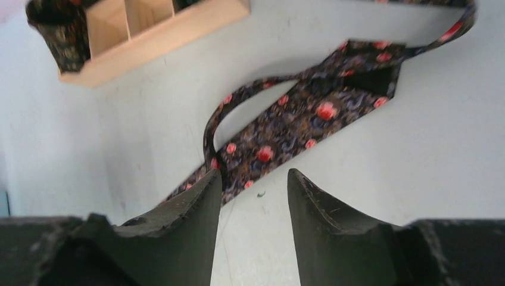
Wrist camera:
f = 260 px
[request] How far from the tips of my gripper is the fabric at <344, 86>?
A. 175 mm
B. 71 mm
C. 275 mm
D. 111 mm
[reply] A
